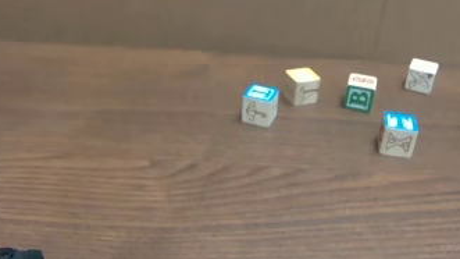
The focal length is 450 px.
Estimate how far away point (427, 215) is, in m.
0.356
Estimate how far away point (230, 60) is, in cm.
59.5
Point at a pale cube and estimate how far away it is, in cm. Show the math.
Location: (260, 95)
Edge pixels: (257, 124), (262, 85)
Size in the image = √((262 − 257)² + (124 − 85)²) = 39 px
Real size ≈ 3.9 cm
Distance = focal length × real size ÷ size in the image = 450 × 3.9 ÷ 39 = 45.0 cm
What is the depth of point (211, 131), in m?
0.444
